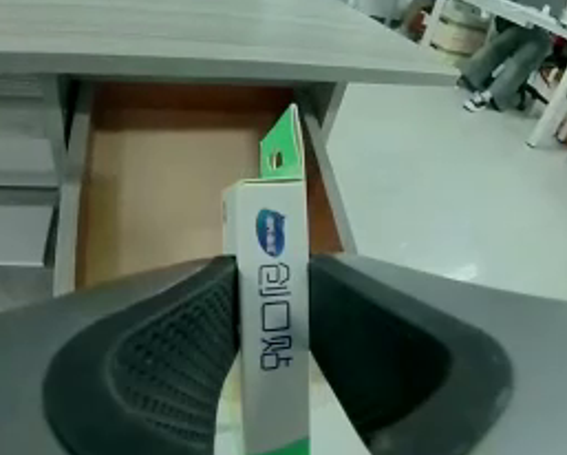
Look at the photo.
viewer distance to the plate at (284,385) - not found
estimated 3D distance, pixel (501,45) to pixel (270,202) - 279.7 cm
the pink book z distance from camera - no pink book visible
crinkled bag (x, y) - can't see any crinkled bag
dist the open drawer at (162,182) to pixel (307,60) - 16.4 cm
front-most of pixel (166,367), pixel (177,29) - pixel (166,367)
